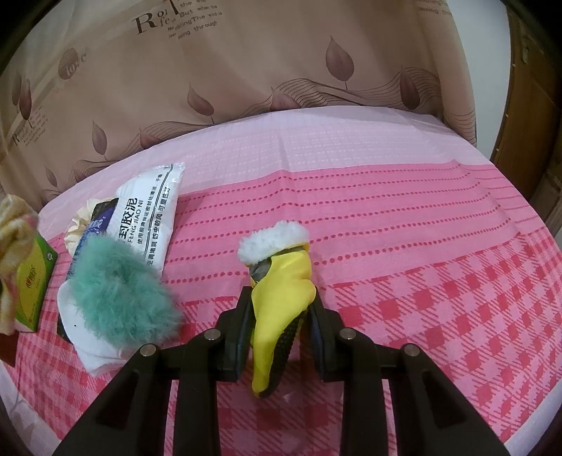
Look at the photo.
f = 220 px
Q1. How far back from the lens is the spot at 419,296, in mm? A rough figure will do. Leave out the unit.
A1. 113

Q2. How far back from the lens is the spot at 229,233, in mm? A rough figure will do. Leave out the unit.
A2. 172

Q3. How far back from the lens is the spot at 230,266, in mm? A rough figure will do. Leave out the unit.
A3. 150

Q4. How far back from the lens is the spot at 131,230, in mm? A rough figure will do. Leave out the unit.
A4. 159

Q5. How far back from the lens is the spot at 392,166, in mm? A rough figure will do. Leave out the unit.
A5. 206

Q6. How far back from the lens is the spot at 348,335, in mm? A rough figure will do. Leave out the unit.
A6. 75

